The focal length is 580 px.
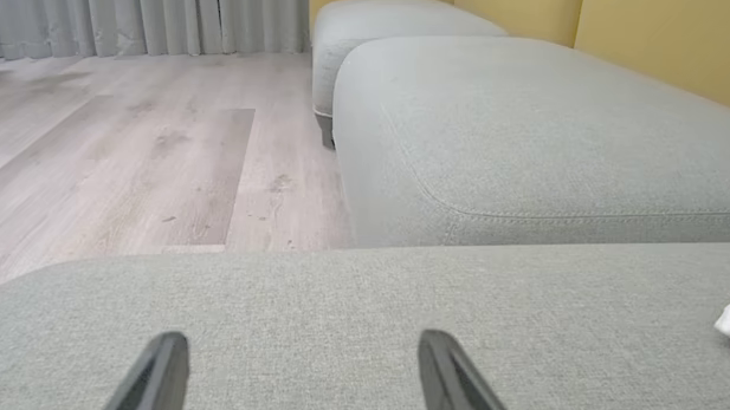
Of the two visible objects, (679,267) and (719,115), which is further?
(719,115)

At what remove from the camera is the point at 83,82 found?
2753mm

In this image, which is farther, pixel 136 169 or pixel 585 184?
pixel 136 169

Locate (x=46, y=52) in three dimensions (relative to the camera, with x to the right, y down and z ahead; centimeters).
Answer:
(-187.0, -90.2, 339.4)

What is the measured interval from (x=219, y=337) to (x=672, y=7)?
121.8cm

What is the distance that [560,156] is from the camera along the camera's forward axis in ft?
2.226

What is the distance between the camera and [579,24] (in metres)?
1.615

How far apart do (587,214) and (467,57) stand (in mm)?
685

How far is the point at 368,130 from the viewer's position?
0.993 m

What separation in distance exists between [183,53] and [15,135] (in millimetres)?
1699

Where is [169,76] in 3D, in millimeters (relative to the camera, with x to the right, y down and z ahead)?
(-958, -627, 2886)

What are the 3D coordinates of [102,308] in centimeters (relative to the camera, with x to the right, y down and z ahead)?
(-16.0, 6.2, 33.4)

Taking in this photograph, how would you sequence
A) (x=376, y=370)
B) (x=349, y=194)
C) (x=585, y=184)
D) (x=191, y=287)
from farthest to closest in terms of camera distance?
(x=349, y=194), (x=585, y=184), (x=191, y=287), (x=376, y=370)

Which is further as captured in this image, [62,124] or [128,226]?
[62,124]

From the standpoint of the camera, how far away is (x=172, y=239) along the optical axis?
125.5cm

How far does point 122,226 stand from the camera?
1303mm

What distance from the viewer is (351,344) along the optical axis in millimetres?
300

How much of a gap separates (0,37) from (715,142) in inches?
146.61

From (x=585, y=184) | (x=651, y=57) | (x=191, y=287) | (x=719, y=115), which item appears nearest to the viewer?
(x=191, y=287)

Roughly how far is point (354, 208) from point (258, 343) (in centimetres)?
72.1

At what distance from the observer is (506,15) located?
6.708ft

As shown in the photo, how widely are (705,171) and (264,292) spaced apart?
1.733 ft

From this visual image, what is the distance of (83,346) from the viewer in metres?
0.297
